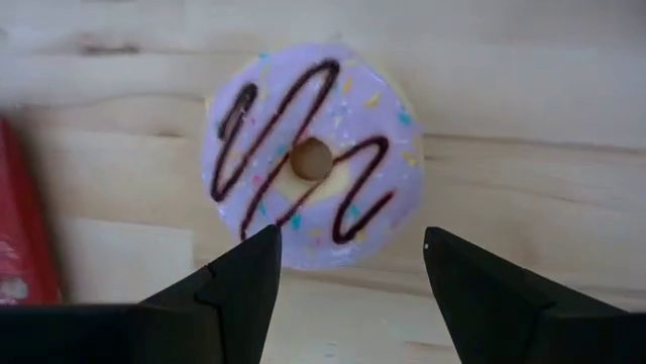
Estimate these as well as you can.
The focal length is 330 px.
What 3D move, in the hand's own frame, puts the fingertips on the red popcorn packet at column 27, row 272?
152 millimetres to the left; 38 millimetres down; 34 millimetres forward

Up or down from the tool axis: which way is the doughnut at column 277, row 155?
Up

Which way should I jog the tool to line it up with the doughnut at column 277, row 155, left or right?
Left

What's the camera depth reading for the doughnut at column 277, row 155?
About 112 millimetres

